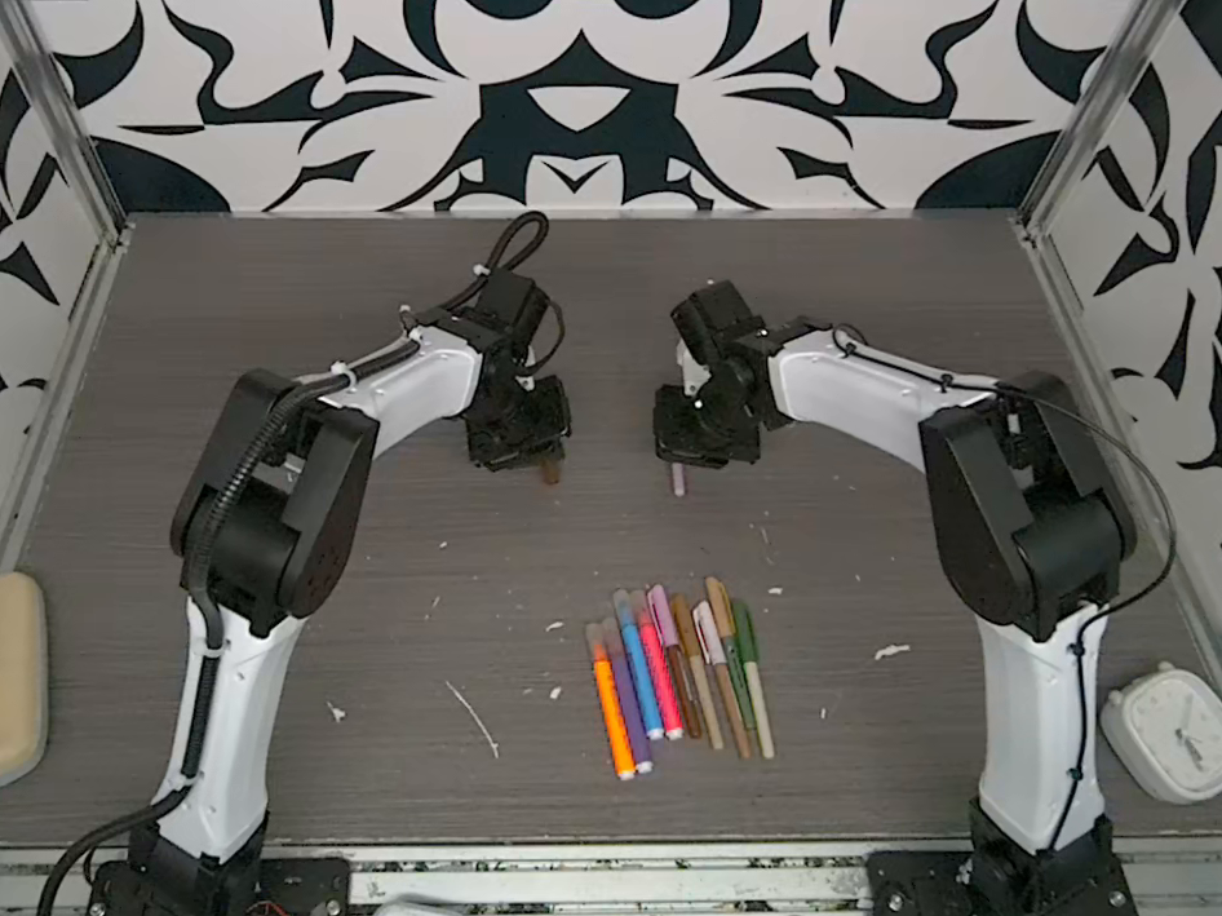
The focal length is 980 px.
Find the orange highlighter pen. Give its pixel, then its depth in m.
(611, 712), 0.839 m
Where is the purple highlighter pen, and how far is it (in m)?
(632, 712), 0.840 m
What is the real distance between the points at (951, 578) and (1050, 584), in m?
0.061
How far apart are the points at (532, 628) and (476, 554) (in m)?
0.091
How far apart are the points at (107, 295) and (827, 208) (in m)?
0.912
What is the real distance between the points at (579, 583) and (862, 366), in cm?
38.0
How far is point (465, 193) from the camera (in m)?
1.245
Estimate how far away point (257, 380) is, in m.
0.599
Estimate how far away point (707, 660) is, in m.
0.875
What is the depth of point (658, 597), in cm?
90.6
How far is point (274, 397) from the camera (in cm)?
58.8
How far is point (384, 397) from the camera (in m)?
0.636
